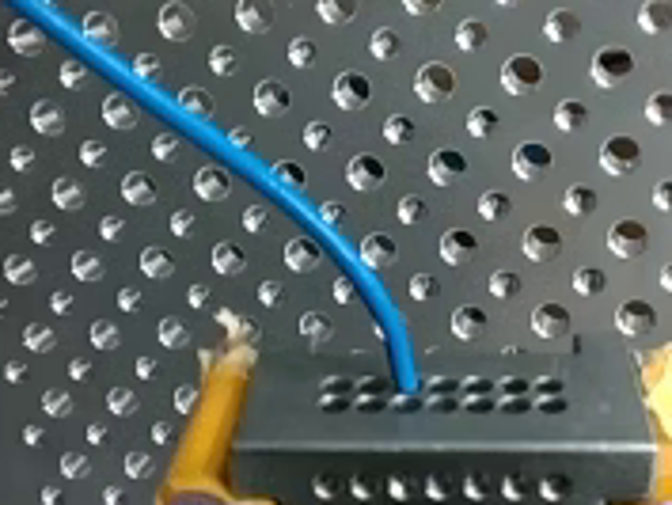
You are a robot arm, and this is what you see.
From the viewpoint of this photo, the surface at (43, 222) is 0.305 m away.
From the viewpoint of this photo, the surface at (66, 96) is 0.288 m away.
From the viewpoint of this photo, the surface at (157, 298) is 0.303 m away.
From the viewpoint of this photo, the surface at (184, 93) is 0.277 m away.
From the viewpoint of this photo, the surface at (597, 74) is 0.247 m away.
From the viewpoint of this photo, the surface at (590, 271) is 0.267 m away.
